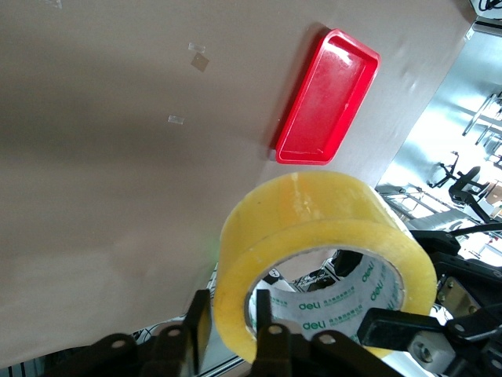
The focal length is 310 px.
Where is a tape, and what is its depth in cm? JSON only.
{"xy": [307, 215], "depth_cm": 13.3}
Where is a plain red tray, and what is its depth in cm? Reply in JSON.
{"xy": [343, 64], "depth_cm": 78.6}
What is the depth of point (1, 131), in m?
0.414
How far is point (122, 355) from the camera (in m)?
0.104
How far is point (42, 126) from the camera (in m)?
0.441
